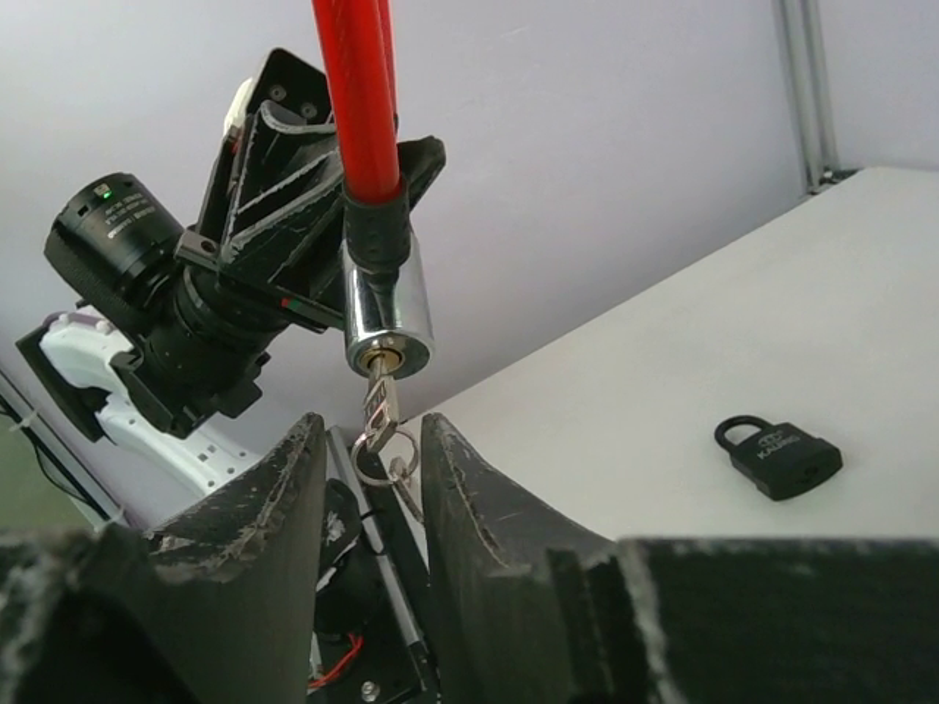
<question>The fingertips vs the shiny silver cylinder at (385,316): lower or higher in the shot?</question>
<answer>In the shot, the fingertips appear lower than the shiny silver cylinder at (385,316).</answer>
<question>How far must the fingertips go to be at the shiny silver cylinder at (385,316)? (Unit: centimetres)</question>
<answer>Roughly 3.1 centimetres.</answer>
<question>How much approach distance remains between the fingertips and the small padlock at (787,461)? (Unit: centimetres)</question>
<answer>14.2 centimetres ahead.</answer>
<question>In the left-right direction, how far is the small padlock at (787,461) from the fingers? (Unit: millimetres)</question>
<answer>That's 295 millimetres right.</answer>
